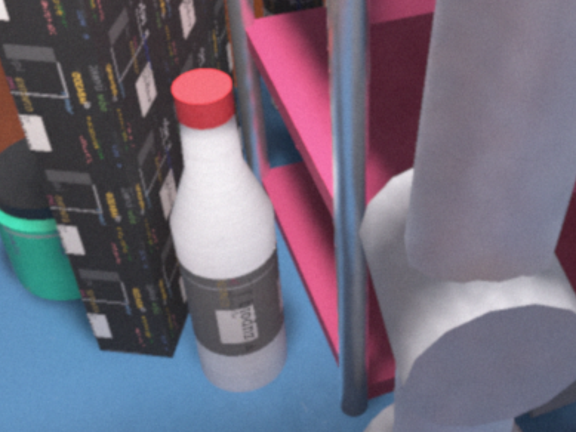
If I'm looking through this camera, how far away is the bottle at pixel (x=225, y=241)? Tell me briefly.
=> Close to 19.0in.
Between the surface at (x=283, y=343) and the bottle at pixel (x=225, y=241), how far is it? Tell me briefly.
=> About 4.9in.
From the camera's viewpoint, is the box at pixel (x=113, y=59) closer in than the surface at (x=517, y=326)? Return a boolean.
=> false
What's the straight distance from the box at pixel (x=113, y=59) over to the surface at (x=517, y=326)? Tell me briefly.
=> Around 9.9in, point to point.
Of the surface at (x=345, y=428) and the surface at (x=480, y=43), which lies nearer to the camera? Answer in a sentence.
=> That's the surface at (x=480, y=43).
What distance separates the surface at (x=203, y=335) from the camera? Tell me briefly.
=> 21.6in.
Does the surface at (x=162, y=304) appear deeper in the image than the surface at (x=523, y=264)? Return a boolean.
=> true
